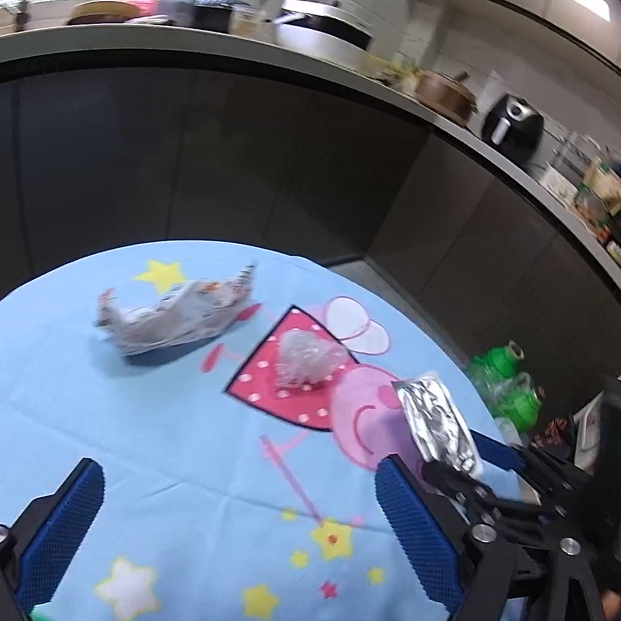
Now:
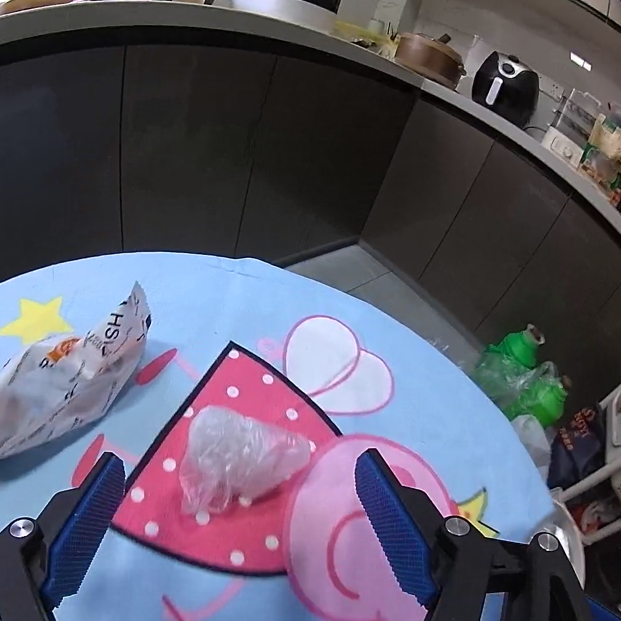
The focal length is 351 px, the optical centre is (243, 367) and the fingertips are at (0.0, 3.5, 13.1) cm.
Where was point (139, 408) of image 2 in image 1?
[240, 333]
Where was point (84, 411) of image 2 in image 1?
[214, 327]
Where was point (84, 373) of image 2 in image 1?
[221, 303]
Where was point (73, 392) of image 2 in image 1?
[210, 314]
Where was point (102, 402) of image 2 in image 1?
[223, 324]
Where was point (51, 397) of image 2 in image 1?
[198, 314]
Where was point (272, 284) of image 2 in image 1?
[315, 275]
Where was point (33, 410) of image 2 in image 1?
[187, 320]
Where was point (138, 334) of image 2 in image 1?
[251, 287]
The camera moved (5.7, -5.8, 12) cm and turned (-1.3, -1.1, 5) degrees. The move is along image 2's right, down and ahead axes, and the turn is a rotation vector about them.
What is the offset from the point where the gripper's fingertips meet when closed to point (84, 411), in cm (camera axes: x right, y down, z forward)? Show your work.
Same point in image 1: (214, 327)
Lens distortion: too large to triangulate
Depth by eye: about 15.7 cm
Right of the camera: about -7.8 cm
Down from the camera: about 2.1 cm
Offset = (right, down, depth) - fingertips = (-7.8, 2.1, 15.7) - (0.0, 3.5, 13.1) = (-7.8, -1.4, 2.6) cm
Between the fingers? no
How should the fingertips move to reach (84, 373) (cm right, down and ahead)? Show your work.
Same point in image 1: (221, 303)
Lens distortion: too large to triangulate
Depth by eye: about 14.7 cm
Right of the camera: about -7.2 cm
Down from the camera: about 0.3 cm
Offset = (right, down, depth) - fingertips = (-7.2, 0.3, 14.7) - (0.0, 3.5, 13.1) = (-7.2, -3.2, 1.6) cm
Between the fingers? no
